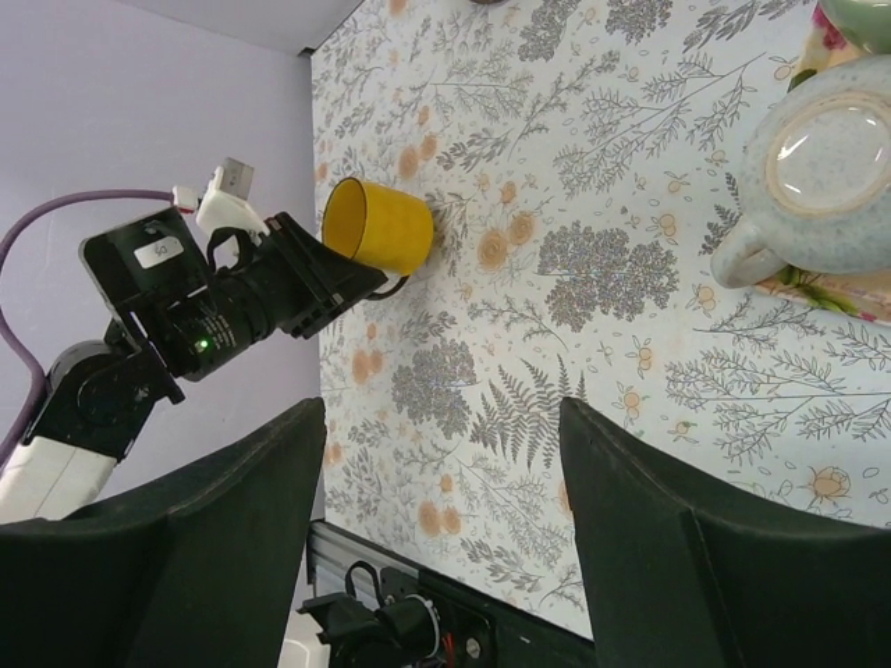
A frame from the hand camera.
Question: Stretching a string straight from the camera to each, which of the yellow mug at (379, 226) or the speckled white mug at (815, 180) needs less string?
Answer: the speckled white mug

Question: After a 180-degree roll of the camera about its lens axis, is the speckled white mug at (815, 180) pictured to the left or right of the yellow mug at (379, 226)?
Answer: left

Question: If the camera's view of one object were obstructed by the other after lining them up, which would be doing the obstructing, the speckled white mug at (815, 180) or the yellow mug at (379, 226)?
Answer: the speckled white mug

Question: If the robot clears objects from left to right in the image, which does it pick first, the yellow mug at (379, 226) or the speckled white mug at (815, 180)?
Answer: the yellow mug

